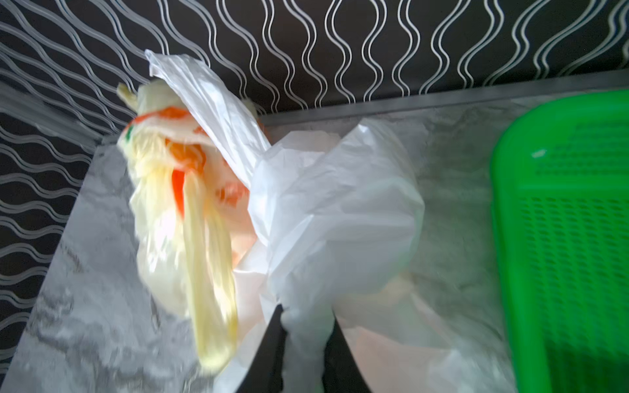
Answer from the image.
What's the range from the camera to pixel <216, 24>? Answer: Roughly 28.2 centimetres
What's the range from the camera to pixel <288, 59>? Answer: Roughly 31.8 centimetres
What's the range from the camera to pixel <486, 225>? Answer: Roughly 25.2 centimetres
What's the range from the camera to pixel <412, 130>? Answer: Roughly 31.2 centimetres
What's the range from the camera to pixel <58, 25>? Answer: Roughly 30.2 centimetres
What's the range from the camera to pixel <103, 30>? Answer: Roughly 30.3 centimetres
